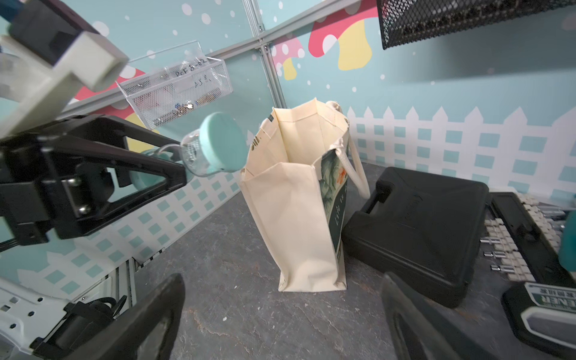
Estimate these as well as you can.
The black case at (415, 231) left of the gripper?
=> No.
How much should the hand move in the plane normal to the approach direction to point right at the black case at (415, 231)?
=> 22.6 centimetres to the right, 15.1 centimetres down.
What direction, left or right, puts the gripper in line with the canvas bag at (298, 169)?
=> right
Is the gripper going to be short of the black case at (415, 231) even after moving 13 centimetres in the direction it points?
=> Yes.
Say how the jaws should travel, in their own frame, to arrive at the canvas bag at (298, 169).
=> 1.9 centimetres to the right, 2.8 centimetres down, 18.4 centimetres forward.
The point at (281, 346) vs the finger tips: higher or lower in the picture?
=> Lower.
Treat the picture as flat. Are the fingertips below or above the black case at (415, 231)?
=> Below.
